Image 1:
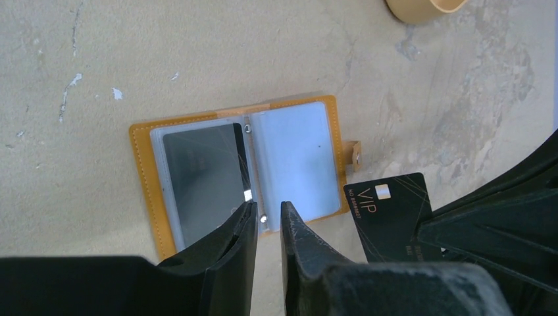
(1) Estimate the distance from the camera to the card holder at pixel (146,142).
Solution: 182 mm
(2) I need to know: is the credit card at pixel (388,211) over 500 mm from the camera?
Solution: Nope
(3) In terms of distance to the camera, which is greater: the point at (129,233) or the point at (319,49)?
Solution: The point at (319,49)
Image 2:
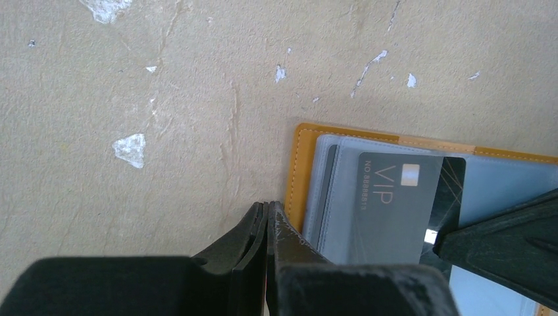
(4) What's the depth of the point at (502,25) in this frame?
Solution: 153 mm
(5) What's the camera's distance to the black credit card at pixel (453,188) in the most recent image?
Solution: 146 mm
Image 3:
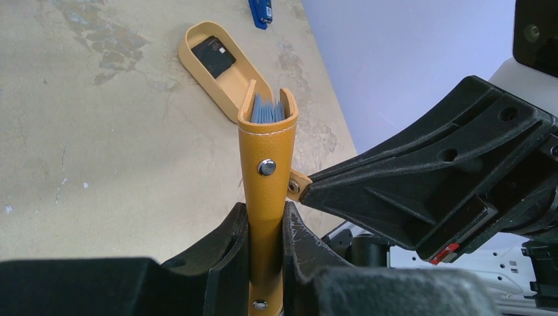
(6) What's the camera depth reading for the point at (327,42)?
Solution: 791 mm
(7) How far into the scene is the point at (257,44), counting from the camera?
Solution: 627 mm
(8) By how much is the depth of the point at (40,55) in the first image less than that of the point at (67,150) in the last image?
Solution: 188 mm
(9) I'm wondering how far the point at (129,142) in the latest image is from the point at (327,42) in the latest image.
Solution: 604 mm
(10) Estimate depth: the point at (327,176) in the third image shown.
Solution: 163 mm
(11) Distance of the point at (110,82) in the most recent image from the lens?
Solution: 397 mm
